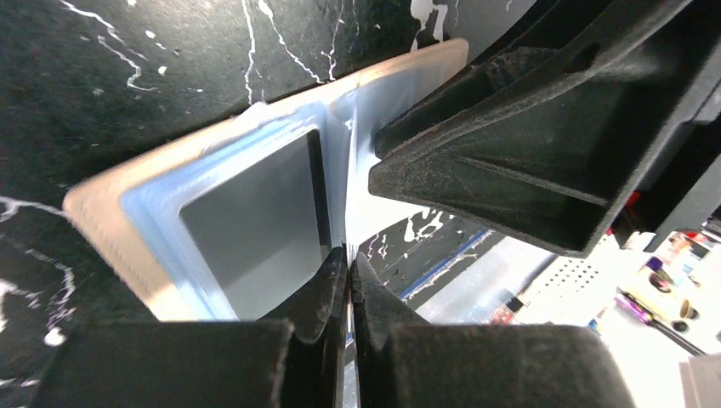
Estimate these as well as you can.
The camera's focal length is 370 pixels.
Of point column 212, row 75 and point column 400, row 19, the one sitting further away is point column 400, row 19.
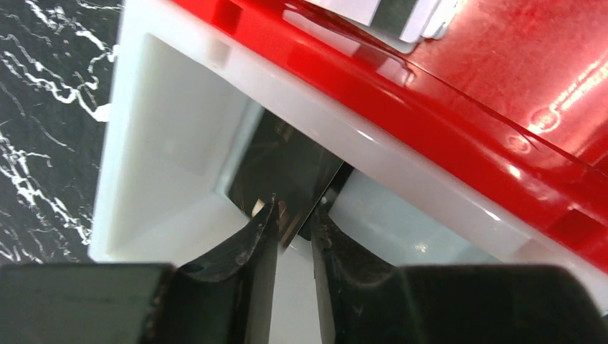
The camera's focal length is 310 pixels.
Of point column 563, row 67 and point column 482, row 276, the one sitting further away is point column 563, row 67.
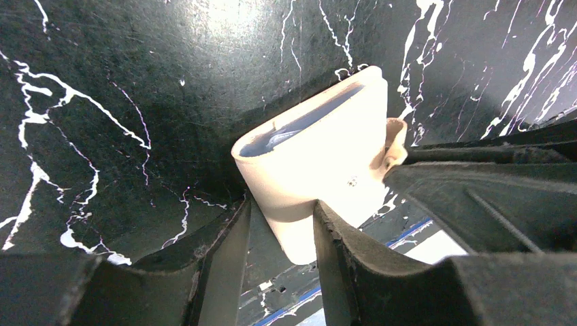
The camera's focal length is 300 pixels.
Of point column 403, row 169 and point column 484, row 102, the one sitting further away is point column 484, row 102.
